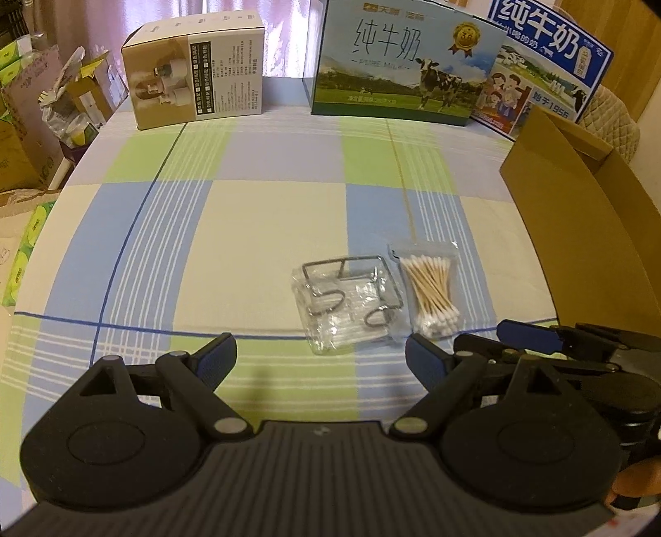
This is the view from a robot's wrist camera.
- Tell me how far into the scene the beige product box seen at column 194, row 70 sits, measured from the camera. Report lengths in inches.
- It's roughly 12.0in from the lens.
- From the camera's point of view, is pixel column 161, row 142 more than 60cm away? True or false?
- false
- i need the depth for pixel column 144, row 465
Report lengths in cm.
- The depth is 4.2cm.
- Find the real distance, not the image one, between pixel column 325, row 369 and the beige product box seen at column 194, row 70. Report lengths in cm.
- Around 36.7cm.
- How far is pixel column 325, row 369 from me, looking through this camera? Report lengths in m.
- Depth: 0.223m.
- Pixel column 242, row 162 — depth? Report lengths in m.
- Its depth is about 0.334m.
